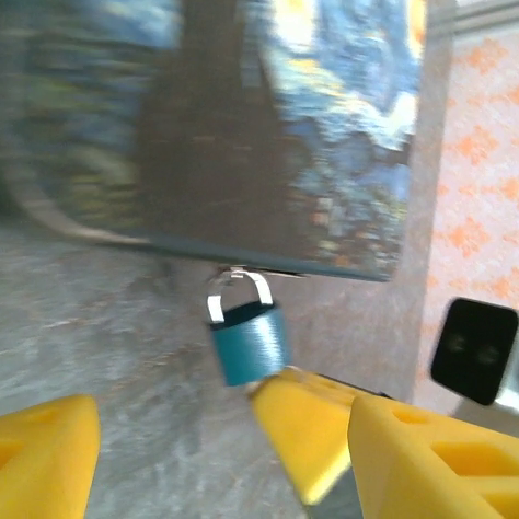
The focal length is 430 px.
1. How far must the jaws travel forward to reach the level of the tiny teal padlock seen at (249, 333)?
It's 4.6 cm.
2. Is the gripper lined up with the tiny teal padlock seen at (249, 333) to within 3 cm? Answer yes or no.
yes
